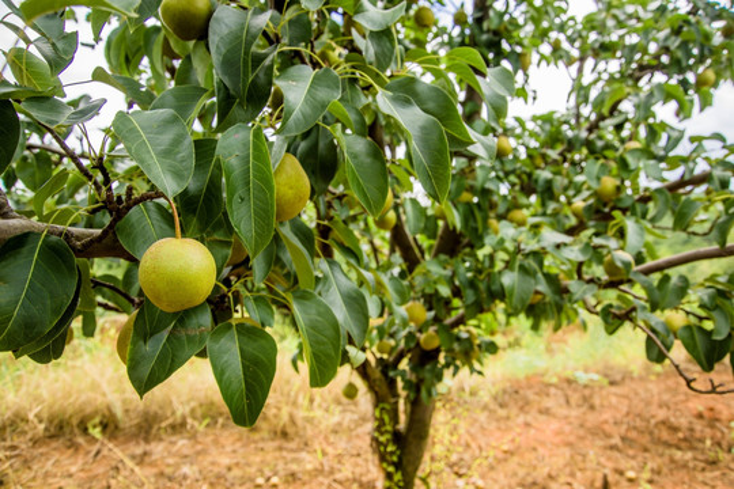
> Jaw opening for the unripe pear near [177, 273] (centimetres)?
Roughly 6 cm.
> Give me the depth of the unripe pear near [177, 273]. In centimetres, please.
Roughly 41 cm.
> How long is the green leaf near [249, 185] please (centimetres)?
Roughly 10 cm.
